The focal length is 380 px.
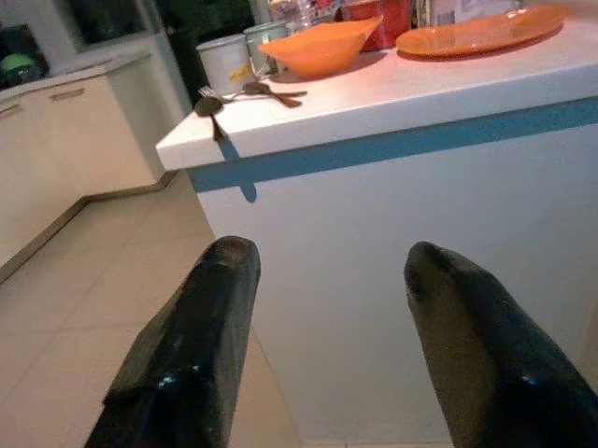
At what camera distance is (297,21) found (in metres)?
0.736

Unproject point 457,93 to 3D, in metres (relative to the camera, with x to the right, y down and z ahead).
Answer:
(0.157, -0.133, 0.389)

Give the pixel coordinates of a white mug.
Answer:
(223, 62)

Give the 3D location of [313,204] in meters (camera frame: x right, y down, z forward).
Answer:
(0.012, -0.024, 0.496)

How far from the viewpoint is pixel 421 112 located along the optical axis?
0.401m

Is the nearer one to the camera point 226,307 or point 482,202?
point 226,307

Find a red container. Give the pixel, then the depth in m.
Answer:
(394, 26), 0.639 m

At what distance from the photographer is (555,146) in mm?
424

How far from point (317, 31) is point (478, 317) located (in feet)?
2.248

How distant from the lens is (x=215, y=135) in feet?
1.438

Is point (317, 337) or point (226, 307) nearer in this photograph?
point (226, 307)

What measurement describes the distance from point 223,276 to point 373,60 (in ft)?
2.002

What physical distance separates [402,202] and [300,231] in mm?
141

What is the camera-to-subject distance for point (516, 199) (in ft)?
1.531

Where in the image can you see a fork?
[223,98]

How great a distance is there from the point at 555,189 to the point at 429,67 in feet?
0.706

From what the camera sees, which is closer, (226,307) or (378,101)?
(226,307)

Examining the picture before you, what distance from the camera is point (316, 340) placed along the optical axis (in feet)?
2.131

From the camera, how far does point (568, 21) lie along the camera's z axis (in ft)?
1.698

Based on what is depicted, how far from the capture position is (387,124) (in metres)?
0.411
